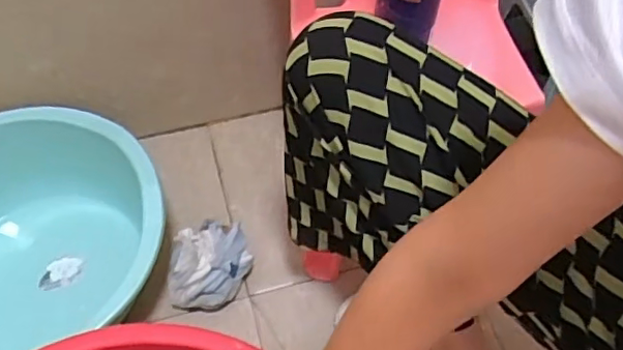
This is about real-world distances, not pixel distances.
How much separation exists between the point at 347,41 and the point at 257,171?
1.686 feet

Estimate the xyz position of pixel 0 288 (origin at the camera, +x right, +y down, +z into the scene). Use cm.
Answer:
(-42.7, 15.6, 83.6)

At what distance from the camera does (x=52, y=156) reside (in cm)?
86.1

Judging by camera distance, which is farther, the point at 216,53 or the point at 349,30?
the point at 216,53

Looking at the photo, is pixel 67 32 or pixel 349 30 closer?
pixel 349 30

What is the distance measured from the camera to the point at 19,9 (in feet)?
2.51

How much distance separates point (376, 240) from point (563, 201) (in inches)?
11.06

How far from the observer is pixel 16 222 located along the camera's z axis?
86.8 centimetres

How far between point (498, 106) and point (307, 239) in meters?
0.30

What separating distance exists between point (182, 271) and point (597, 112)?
62.4 centimetres

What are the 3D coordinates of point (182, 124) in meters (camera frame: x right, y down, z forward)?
(-0.214, -0.084, 1.013)

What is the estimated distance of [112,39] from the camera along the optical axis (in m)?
0.84

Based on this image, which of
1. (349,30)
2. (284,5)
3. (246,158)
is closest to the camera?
(349,30)

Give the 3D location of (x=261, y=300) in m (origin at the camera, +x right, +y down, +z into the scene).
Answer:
(-0.073, 0.182, 0.878)

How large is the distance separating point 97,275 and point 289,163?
397 mm

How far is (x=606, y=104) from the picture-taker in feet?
0.95

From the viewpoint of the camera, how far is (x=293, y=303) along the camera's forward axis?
0.87 meters

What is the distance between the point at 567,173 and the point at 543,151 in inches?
0.74

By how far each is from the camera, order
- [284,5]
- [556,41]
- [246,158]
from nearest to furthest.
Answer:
[556,41], [284,5], [246,158]

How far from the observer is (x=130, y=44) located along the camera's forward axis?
85.6 cm

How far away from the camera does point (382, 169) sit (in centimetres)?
51.7

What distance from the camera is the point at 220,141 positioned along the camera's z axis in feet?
3.37
